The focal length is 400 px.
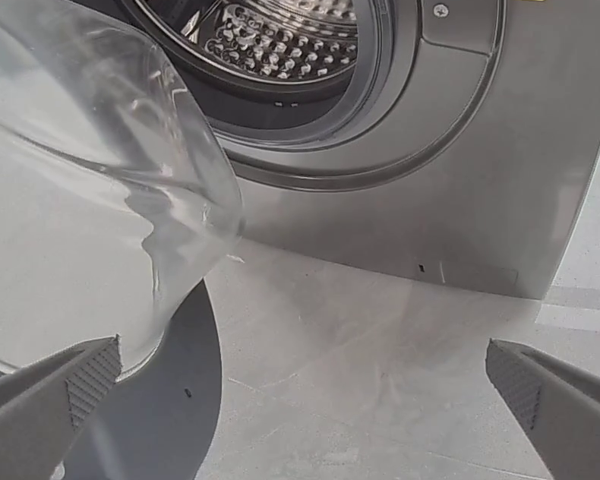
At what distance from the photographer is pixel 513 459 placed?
0.431 metres

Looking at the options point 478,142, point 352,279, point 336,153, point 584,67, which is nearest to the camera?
point 584,67

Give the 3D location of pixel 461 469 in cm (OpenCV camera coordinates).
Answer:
(19.2, 28.8, 44.9)

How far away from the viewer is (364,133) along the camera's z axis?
309 mm

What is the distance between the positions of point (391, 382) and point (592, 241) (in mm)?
347

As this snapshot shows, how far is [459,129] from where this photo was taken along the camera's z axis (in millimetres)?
261

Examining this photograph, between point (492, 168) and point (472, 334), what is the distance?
0.309 meters

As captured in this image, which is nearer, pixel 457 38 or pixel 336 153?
pixel 457 38

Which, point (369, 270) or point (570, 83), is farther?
point (369, 270)

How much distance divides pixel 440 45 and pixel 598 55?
9.1 cm

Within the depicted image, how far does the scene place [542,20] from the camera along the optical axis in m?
0.164

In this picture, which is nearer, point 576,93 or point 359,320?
point 576,93

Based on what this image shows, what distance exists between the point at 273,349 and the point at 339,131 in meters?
0.407

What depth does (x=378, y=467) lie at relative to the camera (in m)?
0.487

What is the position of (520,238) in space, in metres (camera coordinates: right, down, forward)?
(0.215, 0.005, 0.363)

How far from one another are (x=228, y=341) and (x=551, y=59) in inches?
23.51

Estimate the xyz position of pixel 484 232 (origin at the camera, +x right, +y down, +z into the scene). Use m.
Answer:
(0.182, -0.002, 0.378)

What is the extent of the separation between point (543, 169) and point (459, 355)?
325 mm

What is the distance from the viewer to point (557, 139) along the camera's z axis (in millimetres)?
233

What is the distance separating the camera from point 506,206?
325 millimetres

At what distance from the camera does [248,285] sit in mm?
693

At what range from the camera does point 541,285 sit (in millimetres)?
445

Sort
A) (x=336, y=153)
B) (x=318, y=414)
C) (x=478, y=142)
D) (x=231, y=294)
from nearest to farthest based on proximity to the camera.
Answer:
(x=478, y=142)
(x=336, y=153)
(x=318, y=414)
(x=231, y=294)
